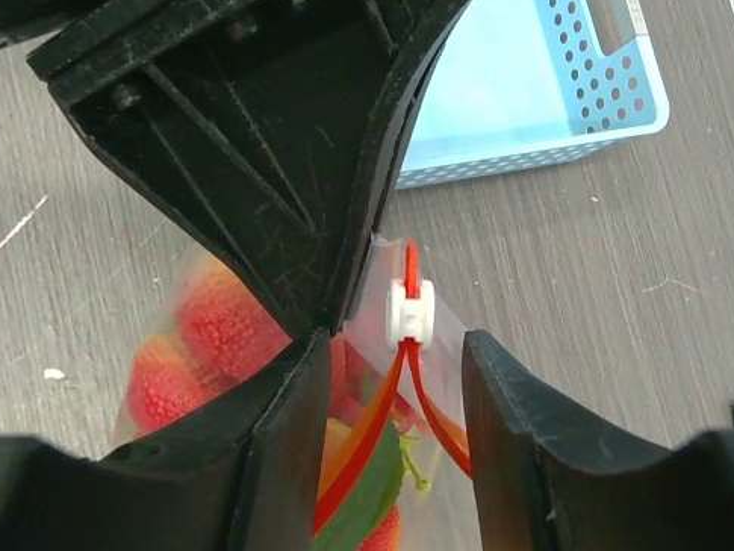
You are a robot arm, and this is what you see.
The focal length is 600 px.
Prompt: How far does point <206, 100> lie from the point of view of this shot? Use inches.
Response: 4.3

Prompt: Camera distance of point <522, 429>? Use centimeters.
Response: 8.2

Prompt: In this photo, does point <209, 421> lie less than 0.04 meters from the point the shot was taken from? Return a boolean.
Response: false

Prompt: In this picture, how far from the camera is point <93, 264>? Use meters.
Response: 0.337

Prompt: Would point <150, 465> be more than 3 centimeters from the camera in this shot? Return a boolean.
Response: true

